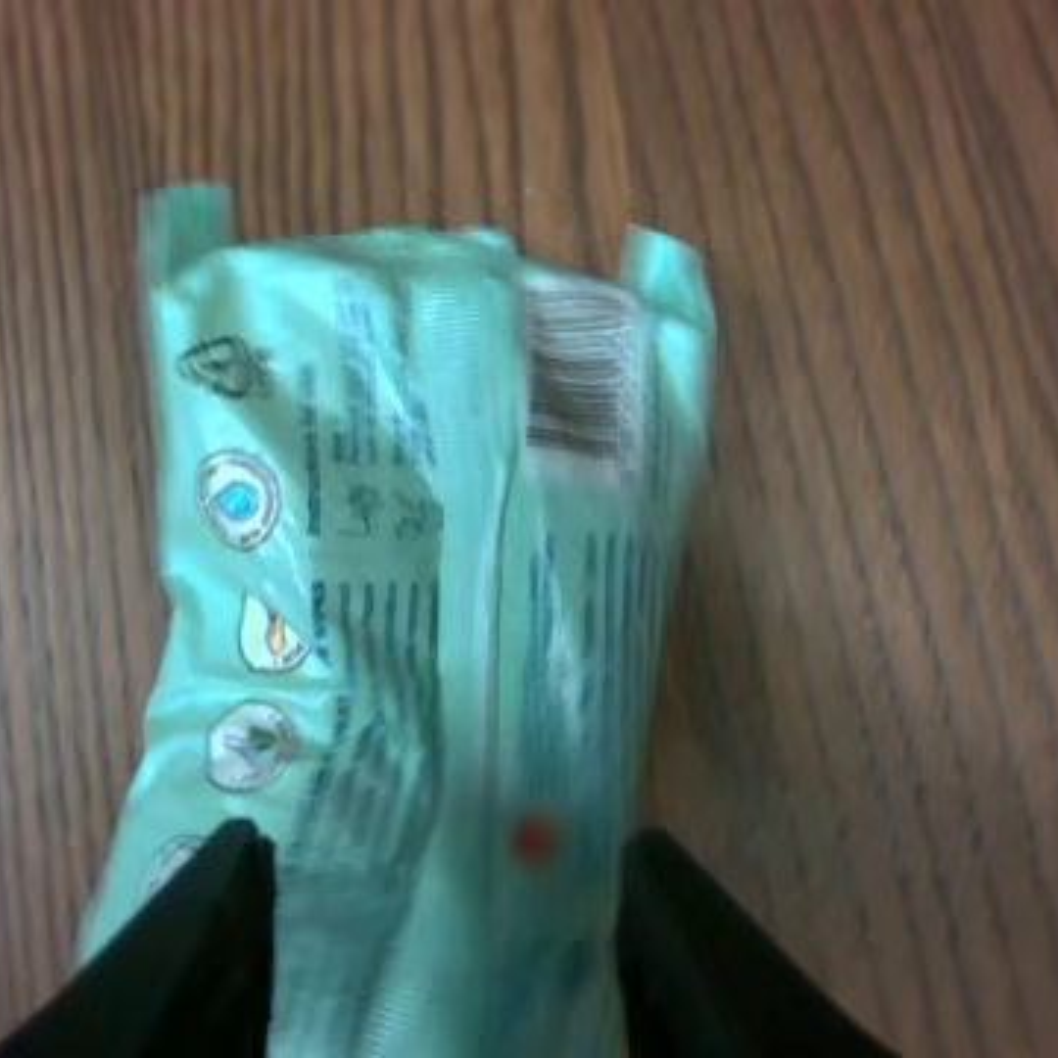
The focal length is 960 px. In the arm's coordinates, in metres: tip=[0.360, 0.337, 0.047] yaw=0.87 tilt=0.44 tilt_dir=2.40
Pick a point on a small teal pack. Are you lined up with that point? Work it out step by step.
Small teal pack: at (430, 398)
Going straight down, the gripper lands at: (467, 822)
Gap right in the picture ~ -0.005 m
Gap up in the picture ~ 0.051 m
Picture right, in the arm's axes = (cos(yaw), sin(yaw)) = (cos(0.87), sin(0.87)) = (0.645, 0.764)
Picture up, in the arm's axes = (-sin(yaw), cos(yaw)) = (-0.764, 0.645)
Move = gap right * picture right + gap up * picture up = -0.005 * (0.645, 0.764) + 0.051 * (-0.764, 0.645) = (-0.042, 0.029) m
Target = tip + move = (0.360, 0.337) + (-0.042, 0.029) = (0.318, 0.366) m
Distance to move = sqrt((-0.042)**2 + 0.029**2) = 0.051 m
Lined up (within 0.02 m)? 0.051 >= 0.02, so no
